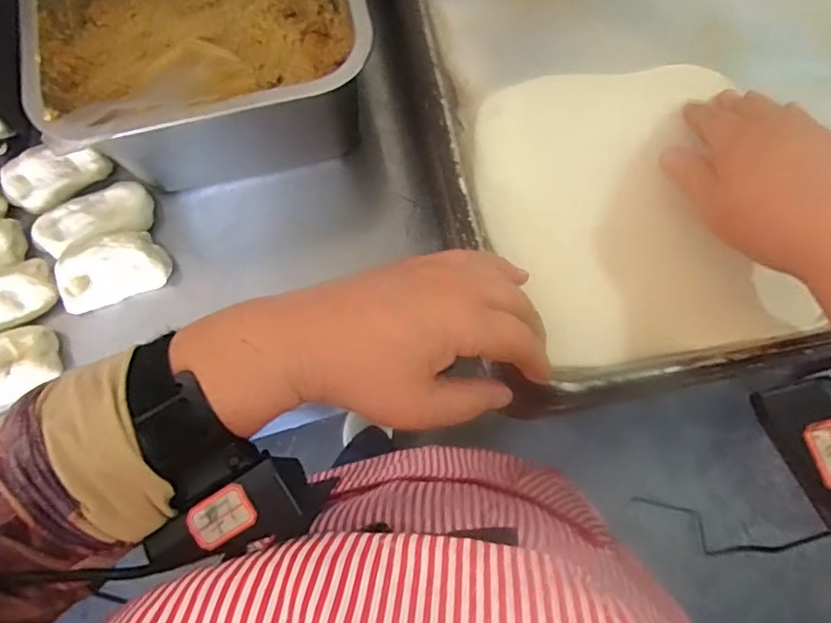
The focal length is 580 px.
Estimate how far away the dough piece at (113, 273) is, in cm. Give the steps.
Edge pixels: (57, 288), (166, 250)
Real size ≈ 10.5 cm
Size in the image = √((166 - 57)² + (288 - 250)²) = 115 px
Depth = focal length · real size / size in the image = 580 · 10.5 / 115 = 53.0 cm
